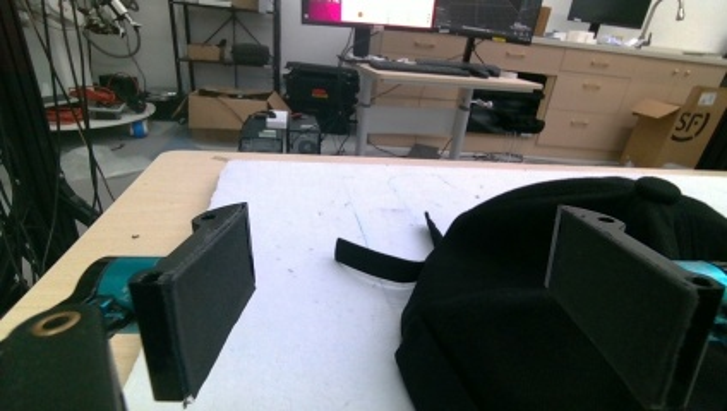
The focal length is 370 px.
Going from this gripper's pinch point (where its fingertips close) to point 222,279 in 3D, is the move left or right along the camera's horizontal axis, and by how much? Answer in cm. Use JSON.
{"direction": "left", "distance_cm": 4.1}

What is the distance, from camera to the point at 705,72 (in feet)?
9.30

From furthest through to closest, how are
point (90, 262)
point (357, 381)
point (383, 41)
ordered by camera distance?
point (383, 41) > point (90, 262) > point (357, 381)

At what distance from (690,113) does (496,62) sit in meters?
1.40

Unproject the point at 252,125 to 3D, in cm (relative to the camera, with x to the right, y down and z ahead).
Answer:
(-46.1, -33.3, 157.4)

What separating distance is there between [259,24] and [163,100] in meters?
0.93

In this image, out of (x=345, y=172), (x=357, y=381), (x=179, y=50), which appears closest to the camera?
(x=357, y=381)

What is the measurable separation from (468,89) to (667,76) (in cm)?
198.4

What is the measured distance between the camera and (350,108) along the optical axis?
263.9 cm

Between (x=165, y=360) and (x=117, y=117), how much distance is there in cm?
257.1

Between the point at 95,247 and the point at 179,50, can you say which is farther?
the point at 179,50

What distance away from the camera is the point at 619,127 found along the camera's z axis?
2.94 m

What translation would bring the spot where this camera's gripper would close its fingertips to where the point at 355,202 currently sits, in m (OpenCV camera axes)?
(-0.016, -0.008, 0.261)

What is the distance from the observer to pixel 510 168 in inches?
21.15

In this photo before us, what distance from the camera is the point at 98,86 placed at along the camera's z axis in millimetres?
2323

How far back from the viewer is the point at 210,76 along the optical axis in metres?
2.88

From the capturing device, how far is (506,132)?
282.0cm

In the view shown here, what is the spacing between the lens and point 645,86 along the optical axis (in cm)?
282.8

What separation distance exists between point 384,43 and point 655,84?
2160 millimetres

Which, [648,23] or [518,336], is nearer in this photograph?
[518,336]

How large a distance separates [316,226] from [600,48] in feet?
10.32

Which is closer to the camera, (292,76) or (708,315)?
(708,315)

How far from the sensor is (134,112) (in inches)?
92.05

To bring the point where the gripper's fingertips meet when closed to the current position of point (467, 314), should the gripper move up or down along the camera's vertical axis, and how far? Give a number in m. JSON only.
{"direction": "down", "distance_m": 0.041}

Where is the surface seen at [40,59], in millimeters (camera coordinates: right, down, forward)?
(-1842, -834, 2113)

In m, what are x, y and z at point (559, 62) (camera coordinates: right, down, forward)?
(1.429, -1.024, 2.657)

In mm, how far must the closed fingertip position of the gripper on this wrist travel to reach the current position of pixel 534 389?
86
